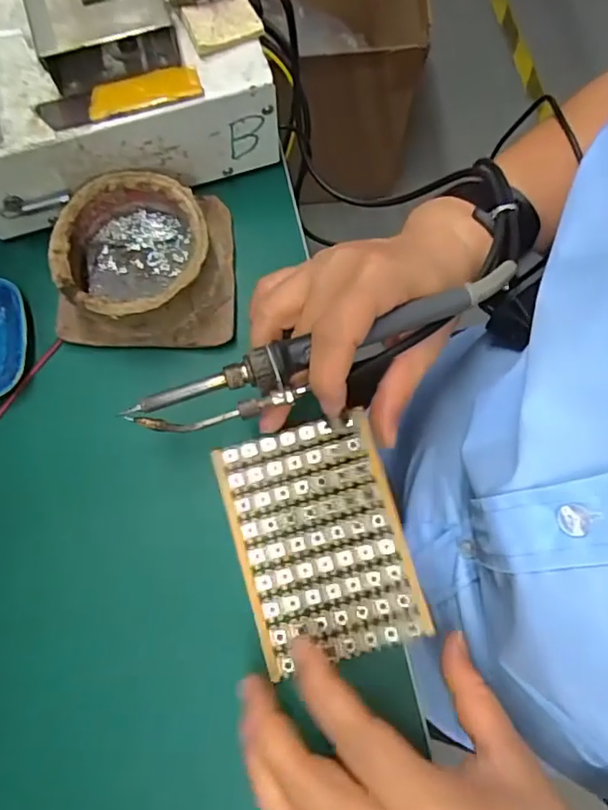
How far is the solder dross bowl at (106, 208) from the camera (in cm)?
31.8
